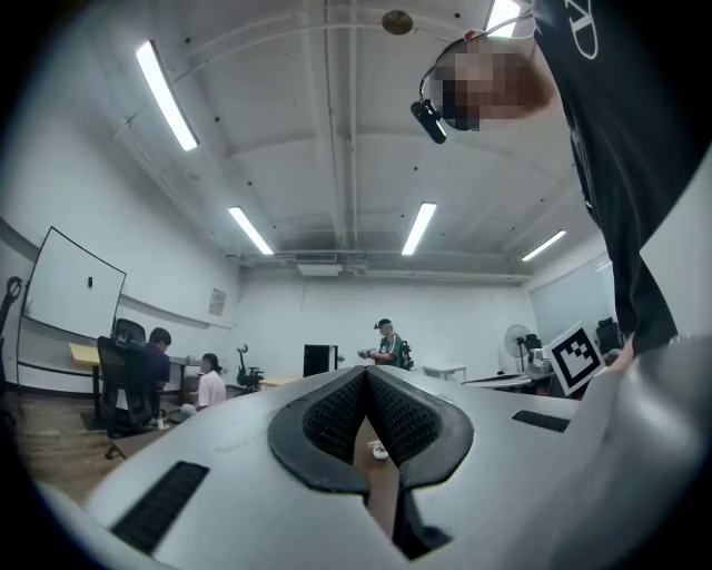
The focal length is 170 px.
<question>How far back from the lens is point (266, 195)?</question>
<answer>About 8.0 feet</answer>
<question>Is point (277, 257) nearer to the camera than point (358, 210), or the other way round?</question>
<answer>Point (358, 210)</answer>
<question>Point (216, 345) farther than point (229, 193) by?</question>
<answer>About 2.5 feet</answer>
<question>Camera-to-point (339, 255) range?</question>
<answer>About 12.4 feet</answer>
